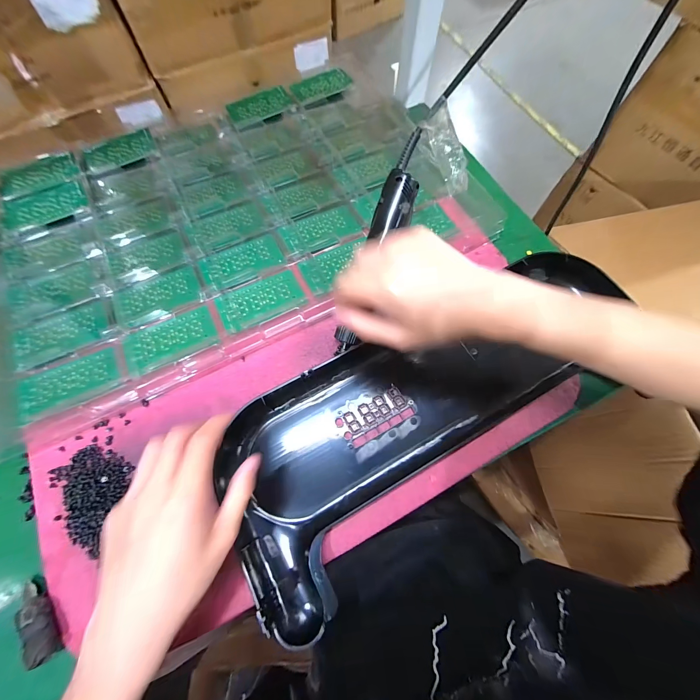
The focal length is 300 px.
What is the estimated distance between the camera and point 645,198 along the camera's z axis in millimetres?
752

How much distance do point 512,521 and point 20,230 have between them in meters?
1.174

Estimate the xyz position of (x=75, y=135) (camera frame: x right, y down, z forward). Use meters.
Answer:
(-0.694, -0.542, 0.761)

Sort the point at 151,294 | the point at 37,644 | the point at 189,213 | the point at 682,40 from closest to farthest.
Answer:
the point at 37,644 < the point at 151,294 < the point at 189,213 < the point at 682,40

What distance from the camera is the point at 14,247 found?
40.6 cm

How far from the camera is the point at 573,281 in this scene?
373 mm

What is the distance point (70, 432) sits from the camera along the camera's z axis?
1.091 ft

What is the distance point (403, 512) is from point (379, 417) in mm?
98

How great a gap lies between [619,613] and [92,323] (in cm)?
60.2

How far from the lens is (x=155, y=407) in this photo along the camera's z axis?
34.7cm

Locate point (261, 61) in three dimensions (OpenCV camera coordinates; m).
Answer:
(-0.247, -0.800, 0.834)

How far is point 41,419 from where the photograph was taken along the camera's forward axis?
0.326 m

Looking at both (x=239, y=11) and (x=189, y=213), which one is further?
(x=239, y=11)

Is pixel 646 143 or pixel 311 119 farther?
pixel 646 143

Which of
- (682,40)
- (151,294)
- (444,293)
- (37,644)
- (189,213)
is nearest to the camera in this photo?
(444,293)

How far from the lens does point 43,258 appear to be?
0.405 meters

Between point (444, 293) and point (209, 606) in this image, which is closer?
point (444, 293)

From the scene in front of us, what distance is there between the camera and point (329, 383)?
0.351m

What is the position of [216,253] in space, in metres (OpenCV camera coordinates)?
(-0.182, -0.132, 0.410)

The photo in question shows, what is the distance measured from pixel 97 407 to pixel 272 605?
27.1 cm

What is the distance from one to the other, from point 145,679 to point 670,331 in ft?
1.391

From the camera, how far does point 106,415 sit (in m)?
0.336

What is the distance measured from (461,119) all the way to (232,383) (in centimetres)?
209.4
